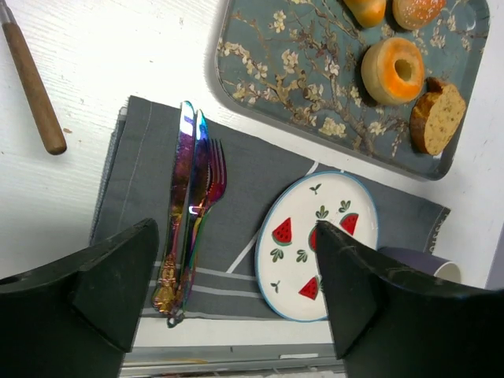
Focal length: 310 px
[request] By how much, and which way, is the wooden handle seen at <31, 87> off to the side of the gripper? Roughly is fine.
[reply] Left: 149 mm
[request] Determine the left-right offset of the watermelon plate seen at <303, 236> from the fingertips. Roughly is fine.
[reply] Right: 80 mm
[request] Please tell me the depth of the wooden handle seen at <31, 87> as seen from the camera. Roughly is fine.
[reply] 219 mm
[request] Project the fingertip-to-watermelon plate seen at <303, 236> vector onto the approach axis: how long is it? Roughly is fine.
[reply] 131 mm
